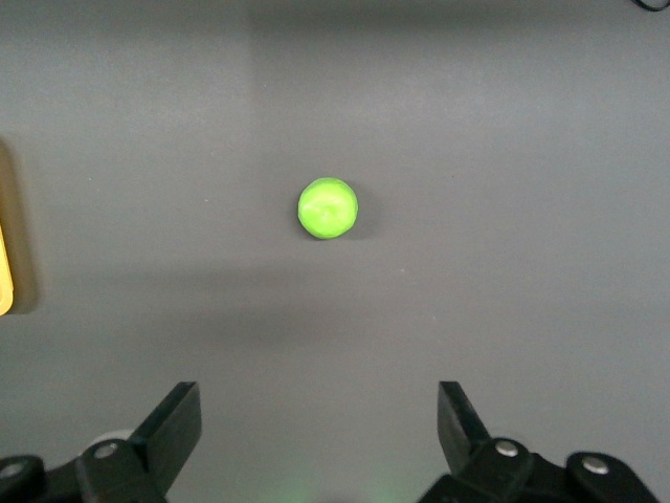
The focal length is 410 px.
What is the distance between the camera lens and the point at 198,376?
641 mm

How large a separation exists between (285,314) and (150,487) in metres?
0.529

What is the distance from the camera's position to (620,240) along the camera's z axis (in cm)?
56.8

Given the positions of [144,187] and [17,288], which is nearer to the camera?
[144,187]

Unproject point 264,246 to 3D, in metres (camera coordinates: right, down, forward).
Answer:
(-0.106, -0.009, 0.585)

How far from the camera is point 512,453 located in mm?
101

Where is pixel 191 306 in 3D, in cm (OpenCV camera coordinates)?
(-22.2, 8.1, 61.1)

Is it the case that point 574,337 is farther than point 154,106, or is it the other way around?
point 574,337

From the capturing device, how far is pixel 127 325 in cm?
62.2

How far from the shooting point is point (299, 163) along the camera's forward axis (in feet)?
1.820

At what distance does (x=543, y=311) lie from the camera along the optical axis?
598mm

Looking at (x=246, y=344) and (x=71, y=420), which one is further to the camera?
(x=71, y=420)

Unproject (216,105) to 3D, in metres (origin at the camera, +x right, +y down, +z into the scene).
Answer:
(-0.162, -0.197, 0.538)

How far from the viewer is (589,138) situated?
0.536 m

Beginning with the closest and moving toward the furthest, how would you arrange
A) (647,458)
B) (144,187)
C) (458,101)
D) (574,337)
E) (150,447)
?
(150,447) → (458,101) → (144,187) → (574,337) → (647,458)

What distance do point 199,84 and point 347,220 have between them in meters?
0.267

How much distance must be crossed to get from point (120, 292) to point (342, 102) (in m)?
0.430

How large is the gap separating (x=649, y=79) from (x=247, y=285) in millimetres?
605

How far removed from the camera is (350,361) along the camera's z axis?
0.626 metres

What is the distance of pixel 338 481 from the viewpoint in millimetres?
683

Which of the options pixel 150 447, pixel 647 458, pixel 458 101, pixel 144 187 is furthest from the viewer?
pixel 647 458

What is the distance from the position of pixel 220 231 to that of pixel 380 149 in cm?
25.3

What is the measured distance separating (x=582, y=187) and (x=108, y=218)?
0.669 meters
